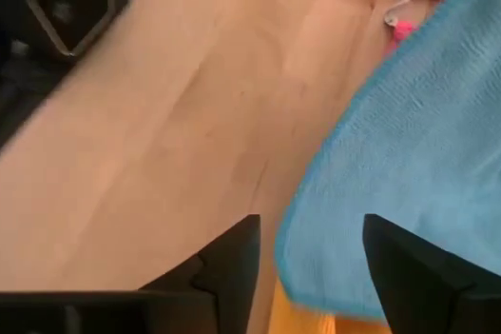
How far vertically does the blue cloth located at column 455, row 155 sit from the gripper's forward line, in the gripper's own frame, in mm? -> Should be 6 millimeters up.
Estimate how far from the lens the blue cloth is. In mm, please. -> The depth is 168 millimeters.
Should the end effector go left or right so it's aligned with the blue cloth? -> right
